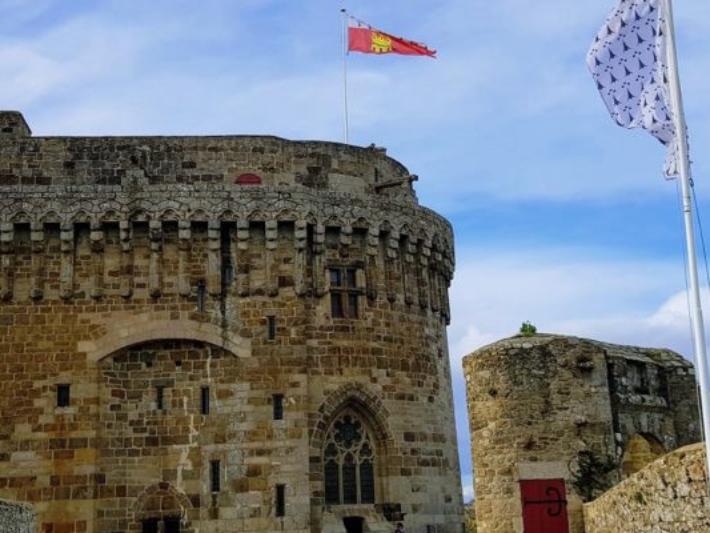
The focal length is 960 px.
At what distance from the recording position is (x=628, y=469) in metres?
26.7

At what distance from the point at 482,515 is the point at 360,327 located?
6462 mm

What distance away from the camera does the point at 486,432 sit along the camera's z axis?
25.3 meters

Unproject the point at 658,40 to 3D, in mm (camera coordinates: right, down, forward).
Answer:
(3864, -2876, 12464)

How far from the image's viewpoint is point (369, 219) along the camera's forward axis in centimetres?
2324

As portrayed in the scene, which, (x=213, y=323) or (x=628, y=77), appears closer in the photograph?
(x=628, y=77)

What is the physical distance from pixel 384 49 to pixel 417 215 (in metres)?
4.41

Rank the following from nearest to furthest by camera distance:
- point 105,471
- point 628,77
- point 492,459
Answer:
point 628,77
point 105,471
point 492,459

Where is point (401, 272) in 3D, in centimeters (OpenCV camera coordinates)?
(115, 15, 2390)

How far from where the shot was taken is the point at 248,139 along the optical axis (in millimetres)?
23738

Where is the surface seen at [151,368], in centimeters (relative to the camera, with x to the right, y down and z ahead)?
(-459, 230, 2154)

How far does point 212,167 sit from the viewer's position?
23.4 metres

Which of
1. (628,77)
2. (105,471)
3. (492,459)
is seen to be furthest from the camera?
(492,459)

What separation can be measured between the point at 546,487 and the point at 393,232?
744 centimetres

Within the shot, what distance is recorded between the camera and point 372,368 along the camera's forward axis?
889 inches

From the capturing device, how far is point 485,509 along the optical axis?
2509cm

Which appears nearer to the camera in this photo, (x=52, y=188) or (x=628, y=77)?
(x=628, y=77)

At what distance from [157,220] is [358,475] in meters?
7.44

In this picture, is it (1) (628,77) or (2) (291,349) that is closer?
(1) (628,77)

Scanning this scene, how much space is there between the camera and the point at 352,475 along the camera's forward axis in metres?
22.1

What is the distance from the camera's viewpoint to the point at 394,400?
22.7 meters

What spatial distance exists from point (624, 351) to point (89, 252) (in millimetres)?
14324

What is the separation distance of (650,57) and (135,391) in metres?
13.5
